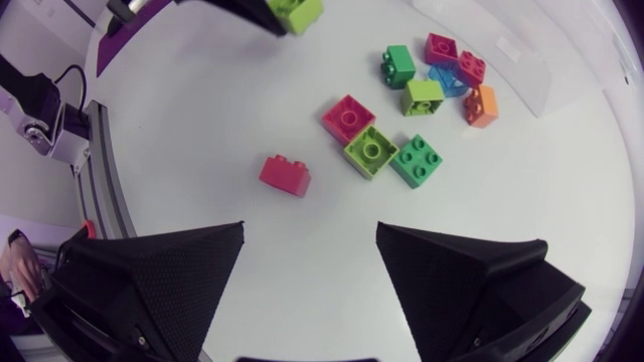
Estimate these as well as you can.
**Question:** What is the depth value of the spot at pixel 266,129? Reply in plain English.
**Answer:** By my estimate, the spot at pixel 266,129 is 21.2 cm from the camera.

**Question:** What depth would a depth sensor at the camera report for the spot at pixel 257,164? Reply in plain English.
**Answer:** Seen from the camera, the spot at pixel 257,164 lies at a depth of 20.5 cm.

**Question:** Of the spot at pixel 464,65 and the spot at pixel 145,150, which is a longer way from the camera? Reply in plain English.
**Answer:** Of the spot at pixel 464,65 and the spot at pixel 145,150, the one with the larger depth is the spot at pixel 145,150.

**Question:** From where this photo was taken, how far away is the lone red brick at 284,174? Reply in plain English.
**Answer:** The depth of the lone red brick at 284,174 is 16.8 cm.

